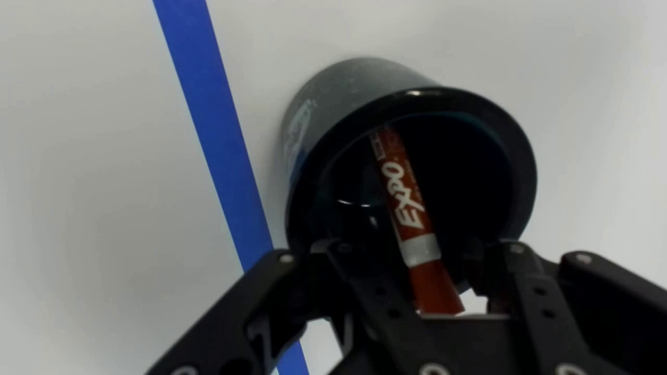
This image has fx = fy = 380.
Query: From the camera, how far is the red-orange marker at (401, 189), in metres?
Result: About 0.173 m
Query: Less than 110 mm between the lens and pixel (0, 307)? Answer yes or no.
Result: No
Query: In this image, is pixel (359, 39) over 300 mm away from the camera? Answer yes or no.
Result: No
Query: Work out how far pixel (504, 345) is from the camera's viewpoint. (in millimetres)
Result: About 87 mm
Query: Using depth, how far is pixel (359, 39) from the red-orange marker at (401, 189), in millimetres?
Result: About 88 mm
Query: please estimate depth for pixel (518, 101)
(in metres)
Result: About 0.240 m
